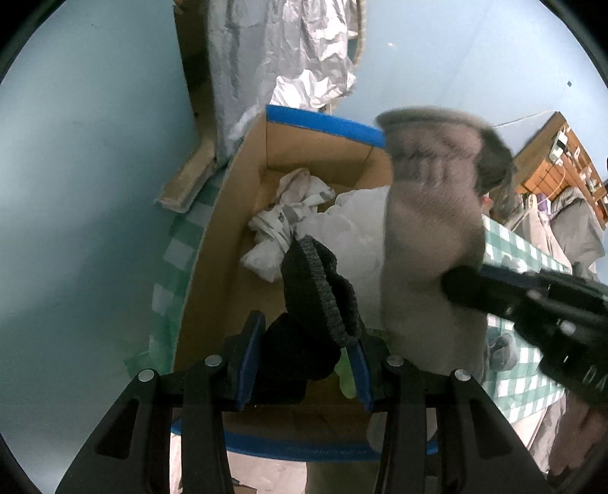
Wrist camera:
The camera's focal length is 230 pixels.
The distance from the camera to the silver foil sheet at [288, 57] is 29.6 cm.
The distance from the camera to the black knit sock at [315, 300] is 8.8 cm.
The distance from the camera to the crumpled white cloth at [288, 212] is 24.7 cm.
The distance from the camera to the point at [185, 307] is 13.3 cm.
